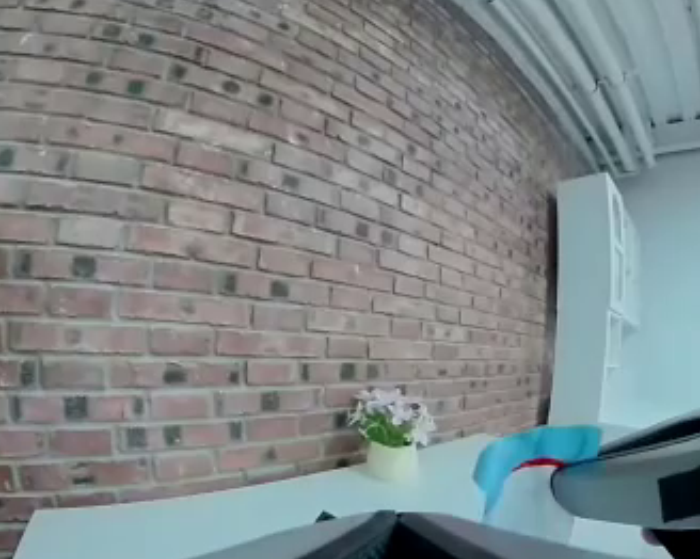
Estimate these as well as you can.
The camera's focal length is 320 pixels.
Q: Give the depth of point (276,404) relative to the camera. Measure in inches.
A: 24.6in, roughly.
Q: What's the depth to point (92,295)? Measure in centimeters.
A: Somewhere near 47.5cm.
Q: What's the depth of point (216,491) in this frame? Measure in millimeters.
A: Roughly 504mm.
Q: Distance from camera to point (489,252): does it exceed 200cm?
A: no
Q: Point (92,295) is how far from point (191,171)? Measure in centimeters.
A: 27.9cm or so.
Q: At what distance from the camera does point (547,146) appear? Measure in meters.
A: Roughly 1.575m from the viewpoint.
